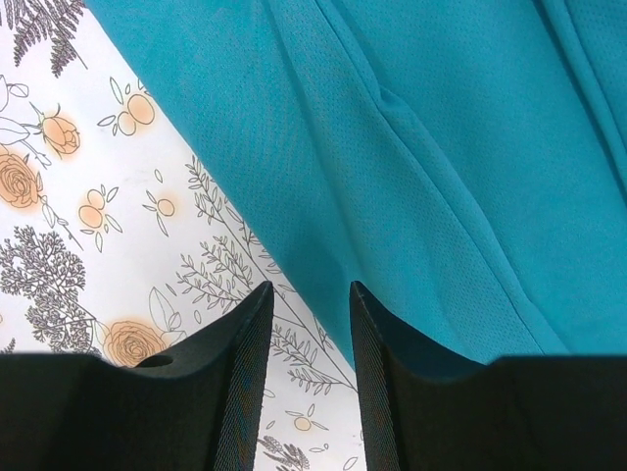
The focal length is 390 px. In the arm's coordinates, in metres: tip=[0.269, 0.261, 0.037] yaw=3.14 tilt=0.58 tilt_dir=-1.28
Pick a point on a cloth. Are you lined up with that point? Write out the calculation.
Cloth: pixel (421, 149)
Where the gripper would land: (319, 269)
Error right in the picture ≈ 0.038 m
Error up in the picture ≈ 0.052 m
Picture right, in the arm's axes = (cos(yaw), sin(yaw)) = (cos(3.14), sin(3.14)) = (-1.000, 0.002)
Picture up, in the arm's axes = (-sin(yaw), cos(yaw)) = (-0.002, -1.000)
Move = error right * picture right + error up * picture up = 0.038 * (-1.000, 0.002) + 0.052 * (-0.002, -1.000) = (-0.038, -0.052) m
New position = tip + move = (0.269, 0.261) + (-0.038, -0.052) = (0.231, 0.209) m
Length of the move = sqrt((-0.038)^2 + (-0.052)^2) = 0.064 m
Lined up (within 0.02 m)? 0.064 >= 0.02, so no
